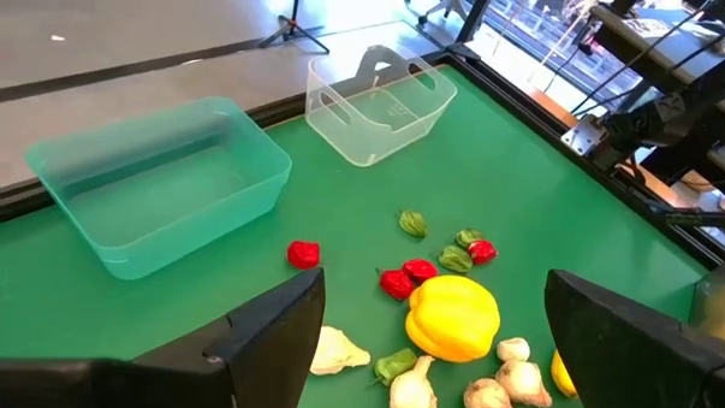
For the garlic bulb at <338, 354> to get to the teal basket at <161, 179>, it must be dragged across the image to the left.
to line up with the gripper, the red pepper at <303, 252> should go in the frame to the right.
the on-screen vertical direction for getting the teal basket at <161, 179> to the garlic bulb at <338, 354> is down
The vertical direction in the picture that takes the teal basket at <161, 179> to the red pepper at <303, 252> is down.
